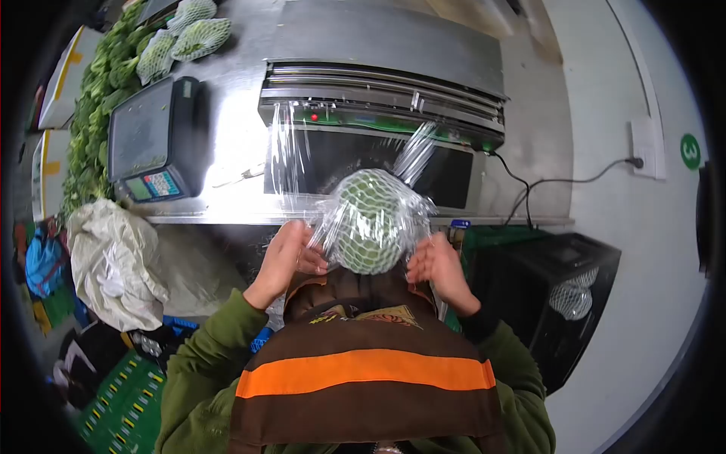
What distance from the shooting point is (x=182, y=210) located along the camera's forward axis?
22.22 inches

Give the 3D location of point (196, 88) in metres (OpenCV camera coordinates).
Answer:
(-0.468, -0.372, 0.454)

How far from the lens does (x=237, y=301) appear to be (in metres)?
0.29

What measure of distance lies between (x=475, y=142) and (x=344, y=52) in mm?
323

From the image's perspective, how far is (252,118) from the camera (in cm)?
51.2

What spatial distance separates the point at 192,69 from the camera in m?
0.45

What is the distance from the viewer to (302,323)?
23.6cm

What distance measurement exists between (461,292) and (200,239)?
99.8cm

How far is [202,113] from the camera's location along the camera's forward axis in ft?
1.63

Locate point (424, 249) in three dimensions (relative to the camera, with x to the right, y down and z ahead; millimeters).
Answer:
(113, 52, 404)

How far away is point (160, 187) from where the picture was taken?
1.528 ft

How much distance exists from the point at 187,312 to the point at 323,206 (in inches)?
31.38

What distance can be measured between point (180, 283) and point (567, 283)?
4.285ft

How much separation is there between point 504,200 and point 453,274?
43.0 cm

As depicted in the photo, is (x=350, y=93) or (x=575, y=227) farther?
(x=575, y=227)

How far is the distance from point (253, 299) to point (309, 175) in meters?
0.39

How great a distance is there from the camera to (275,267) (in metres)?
0.31

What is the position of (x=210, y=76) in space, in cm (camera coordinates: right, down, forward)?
(-44.4, -42.0, 47.4)

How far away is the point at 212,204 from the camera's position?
545 millimetres
